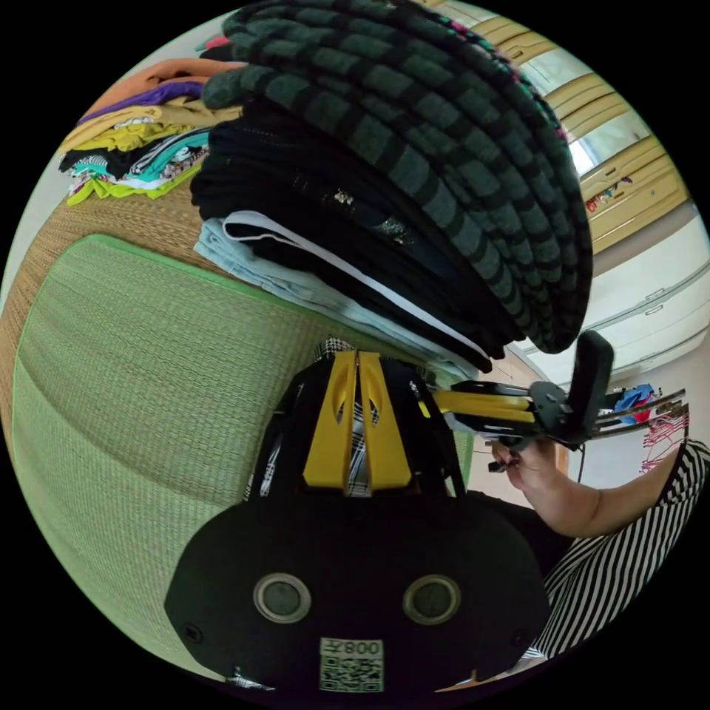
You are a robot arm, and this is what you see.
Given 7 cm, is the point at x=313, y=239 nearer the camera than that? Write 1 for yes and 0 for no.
0
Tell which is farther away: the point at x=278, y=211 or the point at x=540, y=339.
the point at x=540, y=339
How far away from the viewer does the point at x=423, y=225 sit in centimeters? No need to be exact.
12 cm
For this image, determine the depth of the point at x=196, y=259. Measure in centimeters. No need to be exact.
17 cm
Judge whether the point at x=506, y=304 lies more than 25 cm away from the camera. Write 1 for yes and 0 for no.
0
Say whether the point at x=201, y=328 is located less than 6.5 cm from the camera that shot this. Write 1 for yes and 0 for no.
0
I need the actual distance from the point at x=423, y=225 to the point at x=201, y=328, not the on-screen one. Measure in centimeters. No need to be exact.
21 cm
